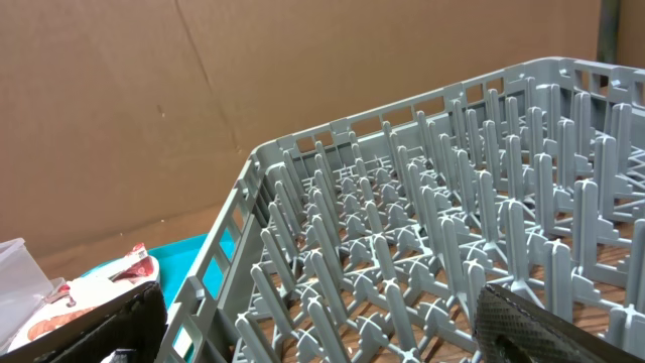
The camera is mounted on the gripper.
1. Camera distance of point [568, 52] (centimetres)? Return JSON.
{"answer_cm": 55.3}
2. Tell me the distance from the viewpoint to point [138, 201]. Answer in centimetres. Return JSON.
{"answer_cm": 66.1}
3. What's the distance to point [116, 270] from the camera position (centimetres)? Return JSON.
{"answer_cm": 47.0}
4. Which is farther away in this picture, point [318, 48] or point [608, 204]? Return JSON.
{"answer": "point [318, 48]"}
5. Is point [231, 276] nearer the camera than point [125, 30], or is it the reverse? Return JSON.
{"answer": "point [231, 276]"}
